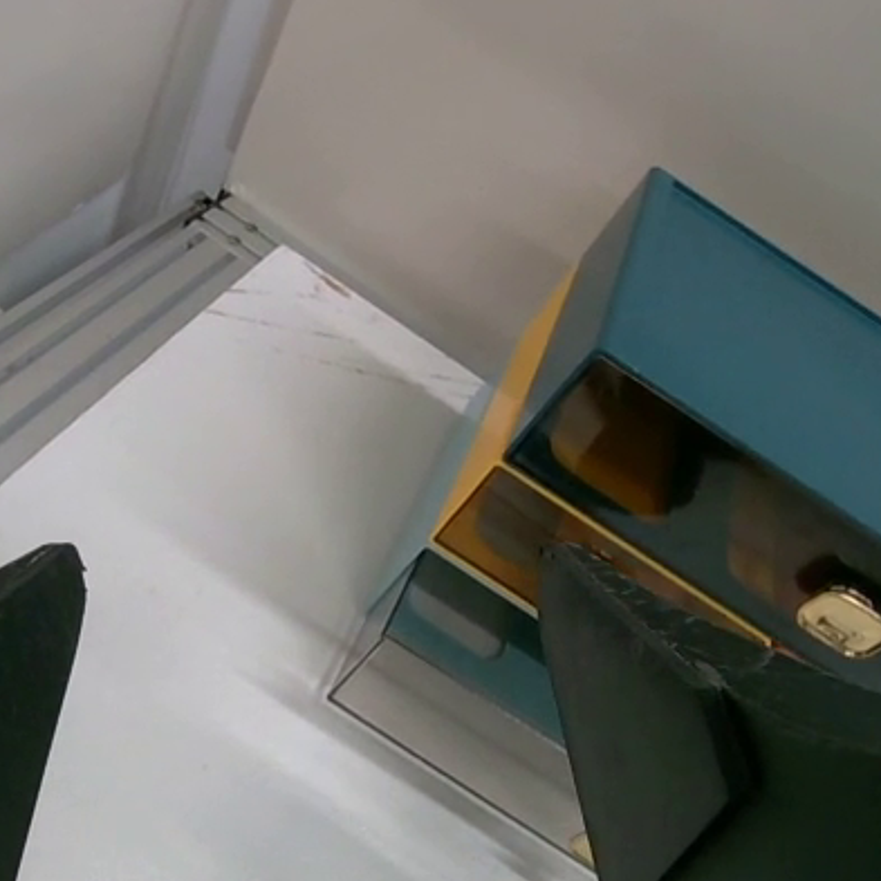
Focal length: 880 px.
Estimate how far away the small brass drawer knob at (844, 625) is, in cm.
40.5
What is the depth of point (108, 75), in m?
0.643
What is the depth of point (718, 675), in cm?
8.7
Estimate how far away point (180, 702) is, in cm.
44.4
